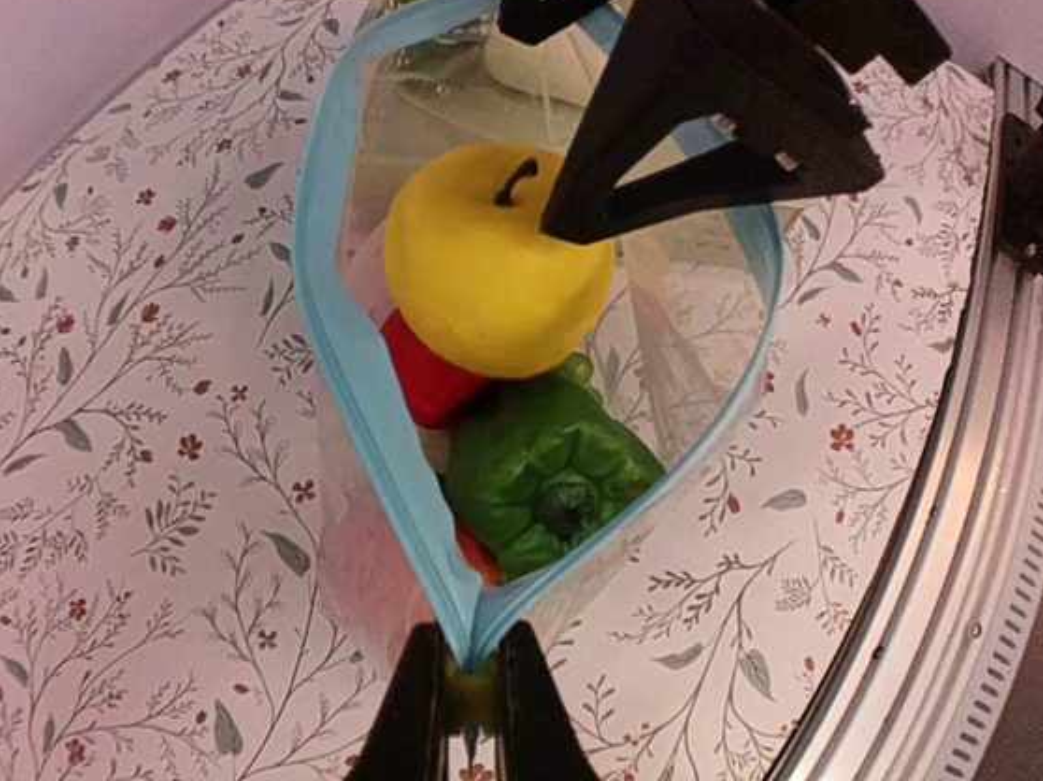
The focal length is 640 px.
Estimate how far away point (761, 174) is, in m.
0.133
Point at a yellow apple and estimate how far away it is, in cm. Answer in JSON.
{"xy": [501, 296], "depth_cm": 18.0}
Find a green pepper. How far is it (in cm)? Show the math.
Position in the image: (542, 471)
Edges: (466, 526), (604, 411)
Apparent size = sqrt((604 - 466)^2 + (526 - 411)^2) = 180 px
Real size ≈ 6.1 cm
Depth = focal length * real size / apparent size = 640 * 6.1 / 180 = 21.7 cm
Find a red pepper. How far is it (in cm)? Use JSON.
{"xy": [440, 387], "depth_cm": 24.7}
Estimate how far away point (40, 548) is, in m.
0.328
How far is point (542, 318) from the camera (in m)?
0.184
